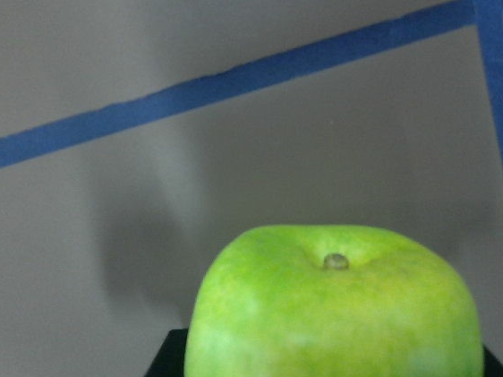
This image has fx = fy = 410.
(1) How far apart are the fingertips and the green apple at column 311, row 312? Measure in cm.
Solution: Around 6.0 centimeters to the green apple at column 311, row 312.
